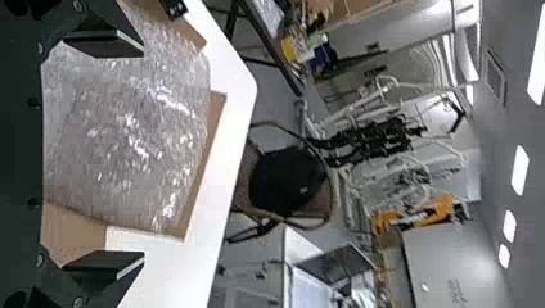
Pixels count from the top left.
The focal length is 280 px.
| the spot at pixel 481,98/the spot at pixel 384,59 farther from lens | spot at pixel 481,98 |
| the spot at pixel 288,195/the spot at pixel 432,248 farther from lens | spot at pixel 432,248 |
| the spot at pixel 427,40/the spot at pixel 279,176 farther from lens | spot at pixel 427,40 |
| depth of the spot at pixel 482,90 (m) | 5.15 |
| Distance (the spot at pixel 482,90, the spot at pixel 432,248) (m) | 6.02 |
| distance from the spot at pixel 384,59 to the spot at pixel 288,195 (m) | 3.82 |
